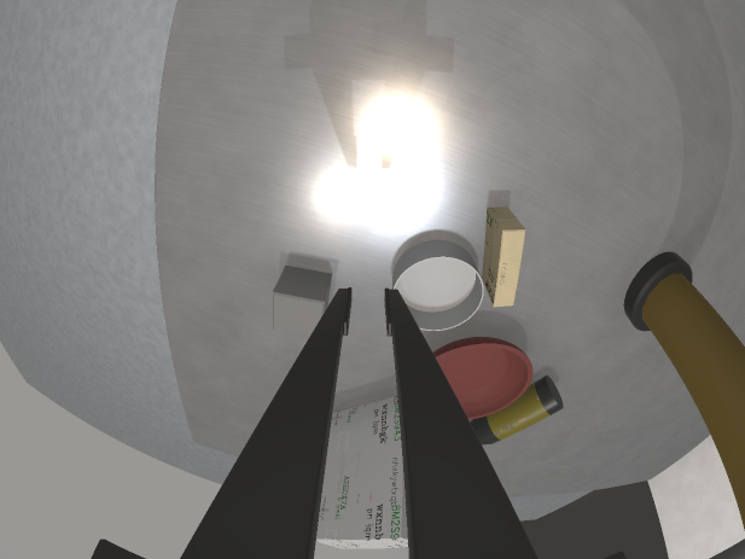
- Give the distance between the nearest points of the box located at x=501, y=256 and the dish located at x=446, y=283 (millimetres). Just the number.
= 5
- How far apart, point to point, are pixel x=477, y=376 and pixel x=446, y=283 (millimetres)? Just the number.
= 125
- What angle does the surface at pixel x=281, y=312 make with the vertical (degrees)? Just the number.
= 90
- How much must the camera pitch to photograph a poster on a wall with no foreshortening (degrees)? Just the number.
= 55
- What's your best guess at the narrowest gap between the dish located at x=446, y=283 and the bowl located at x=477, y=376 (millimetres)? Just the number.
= 19
